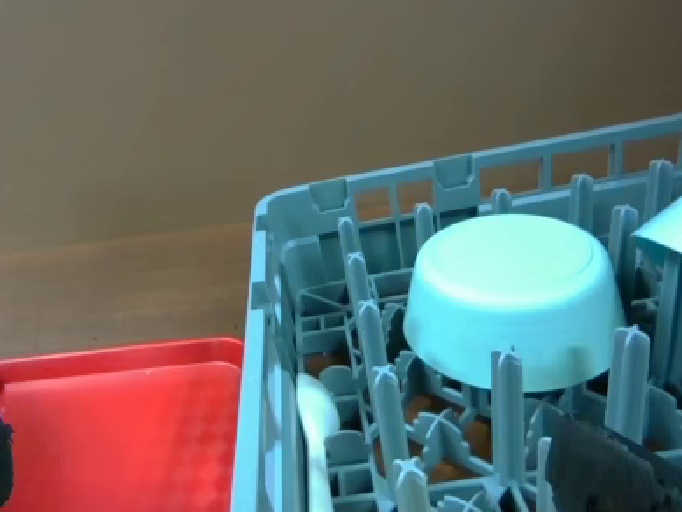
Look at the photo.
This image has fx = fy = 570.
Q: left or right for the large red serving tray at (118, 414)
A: Left
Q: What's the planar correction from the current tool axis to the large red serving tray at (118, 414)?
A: Left 11.2 centimetres, then down 20.8 centimetres
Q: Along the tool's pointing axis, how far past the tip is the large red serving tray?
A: 23.1 centimetres
